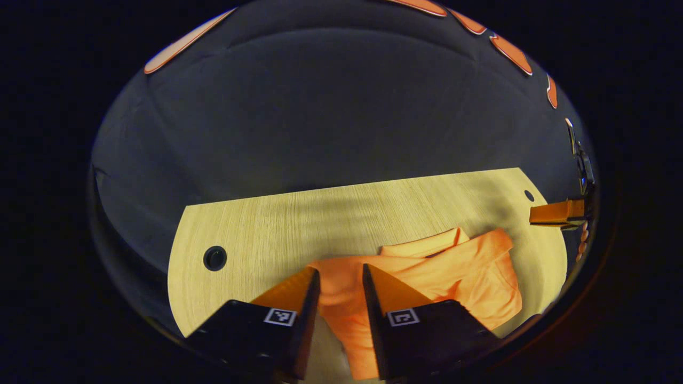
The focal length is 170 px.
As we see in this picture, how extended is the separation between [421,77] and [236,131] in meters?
0.282

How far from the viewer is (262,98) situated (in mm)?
171

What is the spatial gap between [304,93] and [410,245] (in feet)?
0.945

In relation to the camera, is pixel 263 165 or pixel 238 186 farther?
pixel 238 186

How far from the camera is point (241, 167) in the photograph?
26.9 centimetres

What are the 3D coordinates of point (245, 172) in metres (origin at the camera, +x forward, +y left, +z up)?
(0.281, 0.179, 0.050)

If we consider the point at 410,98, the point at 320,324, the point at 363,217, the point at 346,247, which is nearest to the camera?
the point at 320,324

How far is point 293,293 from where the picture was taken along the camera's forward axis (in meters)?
0.097

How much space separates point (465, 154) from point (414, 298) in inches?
14.40

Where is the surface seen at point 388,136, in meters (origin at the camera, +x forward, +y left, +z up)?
(0.254, -0.076, 0.109)

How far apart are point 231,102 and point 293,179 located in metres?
0.198

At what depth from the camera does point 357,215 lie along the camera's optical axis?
0.971ft

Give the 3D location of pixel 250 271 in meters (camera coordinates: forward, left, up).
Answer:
(0.219, 0.145, -0.138)

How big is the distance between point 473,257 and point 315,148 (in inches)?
13.19

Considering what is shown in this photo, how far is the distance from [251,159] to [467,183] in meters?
0.480

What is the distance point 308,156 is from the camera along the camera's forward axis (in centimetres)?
27.5

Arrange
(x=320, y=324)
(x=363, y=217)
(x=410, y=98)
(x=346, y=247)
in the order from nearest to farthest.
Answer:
(x=320, y=324) → (x=410, y=98) → (x=346, y=247) → (x=363, y=217)

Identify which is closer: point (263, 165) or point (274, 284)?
point (274, 284)

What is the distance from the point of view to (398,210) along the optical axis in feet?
0.983

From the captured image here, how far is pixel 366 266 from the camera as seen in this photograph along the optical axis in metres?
0.146

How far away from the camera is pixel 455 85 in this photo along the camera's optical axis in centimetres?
16.1

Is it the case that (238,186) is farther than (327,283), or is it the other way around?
(238,186)

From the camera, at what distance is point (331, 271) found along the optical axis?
0.696 ft
